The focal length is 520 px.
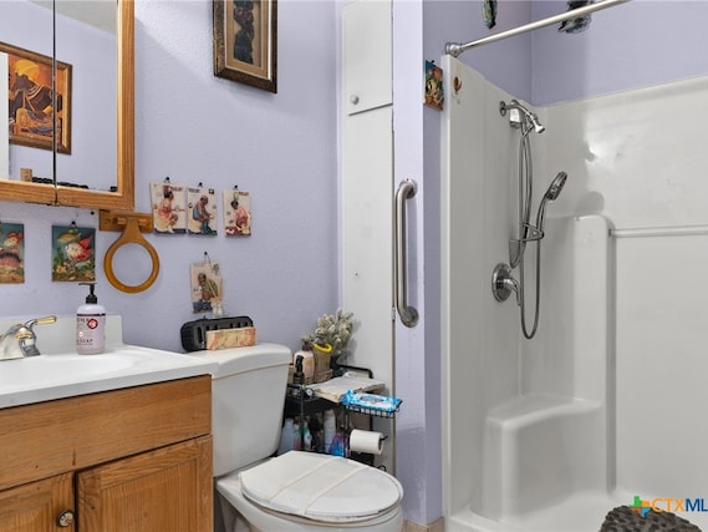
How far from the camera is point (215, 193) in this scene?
1774 millimetres

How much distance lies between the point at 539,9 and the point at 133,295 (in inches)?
92.1

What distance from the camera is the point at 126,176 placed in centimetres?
149

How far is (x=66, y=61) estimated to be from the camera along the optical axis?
1.40 m

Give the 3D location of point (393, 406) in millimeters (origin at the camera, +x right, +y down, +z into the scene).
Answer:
(125, 446, 1655)

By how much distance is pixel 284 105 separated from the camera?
201cm

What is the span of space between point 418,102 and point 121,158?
3.28ft

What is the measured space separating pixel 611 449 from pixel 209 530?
1821 millimetres

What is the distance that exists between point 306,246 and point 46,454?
49.8 inches

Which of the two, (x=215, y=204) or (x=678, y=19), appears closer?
(x=215, y=204)

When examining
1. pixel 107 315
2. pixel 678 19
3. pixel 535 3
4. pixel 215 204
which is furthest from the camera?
pixel 535 3

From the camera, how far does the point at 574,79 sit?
2.49 m

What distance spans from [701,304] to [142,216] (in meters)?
2.15

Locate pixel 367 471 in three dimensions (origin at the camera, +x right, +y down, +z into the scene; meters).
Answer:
(0.04, 0.59, 1.50)

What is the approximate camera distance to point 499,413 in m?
2.15

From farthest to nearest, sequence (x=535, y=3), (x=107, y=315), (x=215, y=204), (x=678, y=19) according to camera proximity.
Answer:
(x=535, y=3) → (x=678, y=19) → (x=215, y=204) → (x=107, y=315)

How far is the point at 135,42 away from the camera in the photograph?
1.54 meters

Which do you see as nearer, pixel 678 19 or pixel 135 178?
pixel 135 178

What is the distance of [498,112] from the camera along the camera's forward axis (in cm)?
222

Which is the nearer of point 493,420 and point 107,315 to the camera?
point 107,315

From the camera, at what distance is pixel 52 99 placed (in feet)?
4.52

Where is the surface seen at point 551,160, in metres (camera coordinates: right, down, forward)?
(0.95, -0.51, 2.53)

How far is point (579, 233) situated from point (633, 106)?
0.59 m
